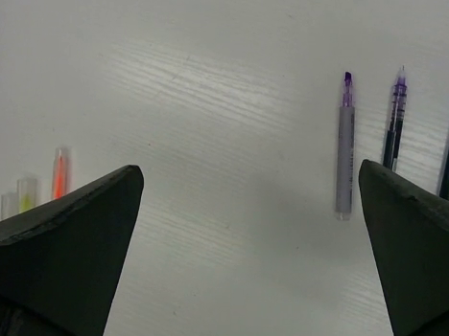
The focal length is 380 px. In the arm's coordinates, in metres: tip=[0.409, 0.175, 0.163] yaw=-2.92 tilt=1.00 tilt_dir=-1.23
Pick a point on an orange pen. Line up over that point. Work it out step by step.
Orange pen: at (58, 171)
Going straight down, the gripper lands at: (288, 168)
Offset right in the image ≈ -0.191 m
Offset up in the image ≈ -0.001 m
Image right, in the arm's axes = (cos(yaw), sin(yaw)) = (cos(-2.92), sin(-2.92)) = (-0.976, -0.220)
Image up, in the arm's axes = (-sin(yaw), cos(yaw)) = (0.220, -0.976)
Move = offset right · image right + offset up · image up = -0.191 · (-0.976, -0.220) + (-0.001) · (0.220, -0.976) = (0.186, 0.043) m
Goal = tip + move = (0.409, 0.175) + (0.186, 0.043) = (0.595, 0.218) m
Distance to move = √(0.186² + 0.043²) = 0.191 m
Lined up to begin with (within 0.02 m)? 0.191 ≥ 0.02, so no
